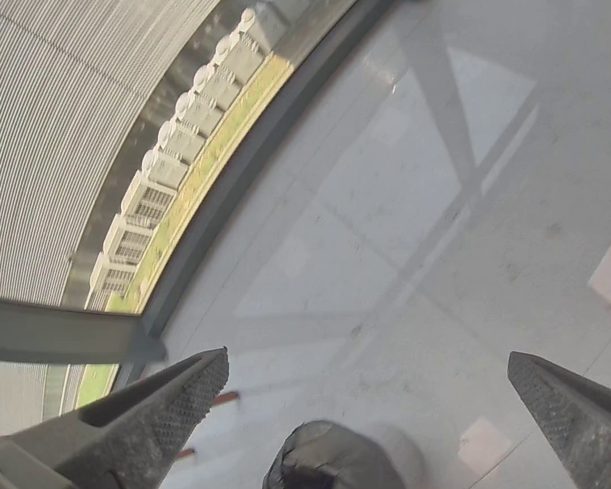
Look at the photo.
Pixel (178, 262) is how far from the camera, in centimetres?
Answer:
roughly 96.0 centimetres
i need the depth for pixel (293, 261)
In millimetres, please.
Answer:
roughly 760 millimetres
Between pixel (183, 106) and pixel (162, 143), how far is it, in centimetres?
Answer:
roughly 11.4 centimetres
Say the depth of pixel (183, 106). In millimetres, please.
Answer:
roughly 724 millimetres
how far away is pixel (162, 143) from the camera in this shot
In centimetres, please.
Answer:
roughly 75.9 centimetres
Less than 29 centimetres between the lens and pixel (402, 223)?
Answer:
no
